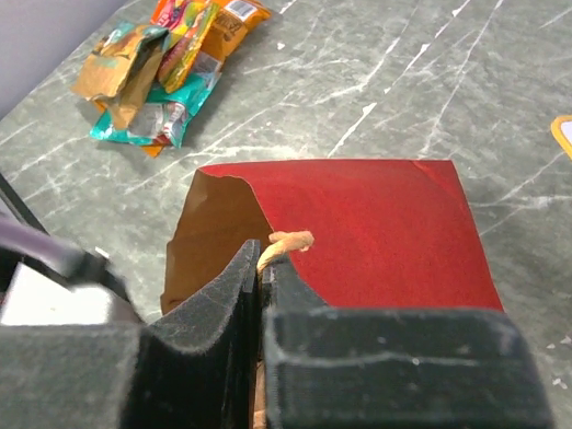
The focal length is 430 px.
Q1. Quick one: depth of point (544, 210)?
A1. Around 474 mm.

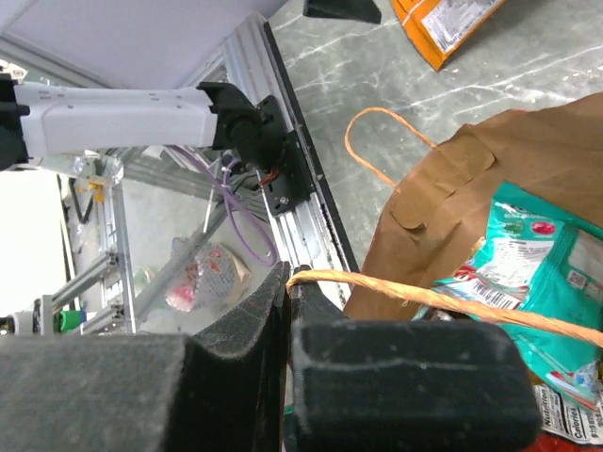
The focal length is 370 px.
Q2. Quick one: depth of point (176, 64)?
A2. Around 736 mm.

